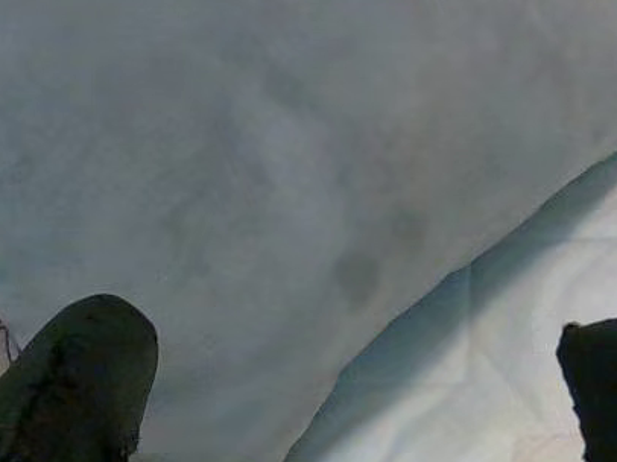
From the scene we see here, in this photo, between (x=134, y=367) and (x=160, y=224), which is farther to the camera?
(x=160, y=224)

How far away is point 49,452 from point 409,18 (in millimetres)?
195

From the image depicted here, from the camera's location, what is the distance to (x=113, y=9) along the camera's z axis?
20.4 centimetres

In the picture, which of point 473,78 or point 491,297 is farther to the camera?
point 491,297

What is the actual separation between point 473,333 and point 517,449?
2.74 inches

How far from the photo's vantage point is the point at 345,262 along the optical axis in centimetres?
21.8

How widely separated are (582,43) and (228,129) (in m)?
0.154

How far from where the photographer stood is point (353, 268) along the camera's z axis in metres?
0.221

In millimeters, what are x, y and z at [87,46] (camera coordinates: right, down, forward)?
(-71, -59, 202)

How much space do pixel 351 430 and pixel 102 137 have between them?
166mm

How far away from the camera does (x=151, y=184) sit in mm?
204

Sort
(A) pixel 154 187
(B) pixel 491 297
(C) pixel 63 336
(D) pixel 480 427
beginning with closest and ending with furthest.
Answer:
(C) pixel 63 336 < (A) pixel 154 187 < (D) pixel 480 427 < (B) pixel 491 297

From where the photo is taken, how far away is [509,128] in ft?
0.801

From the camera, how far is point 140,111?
202mm

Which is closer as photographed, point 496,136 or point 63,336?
point 63,336

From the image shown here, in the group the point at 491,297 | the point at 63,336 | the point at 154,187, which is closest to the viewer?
the point at 63,336

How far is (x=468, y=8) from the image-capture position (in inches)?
9.01

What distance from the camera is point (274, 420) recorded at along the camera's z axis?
228 mm

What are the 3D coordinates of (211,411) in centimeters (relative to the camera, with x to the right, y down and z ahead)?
(-3.4, 6.5, 21.7)

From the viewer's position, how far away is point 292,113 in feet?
0.683

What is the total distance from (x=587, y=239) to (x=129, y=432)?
0.289m

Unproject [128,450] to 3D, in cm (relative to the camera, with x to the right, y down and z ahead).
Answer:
(-2.7, 3.3, 8.9)

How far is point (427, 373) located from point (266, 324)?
10.7 cm
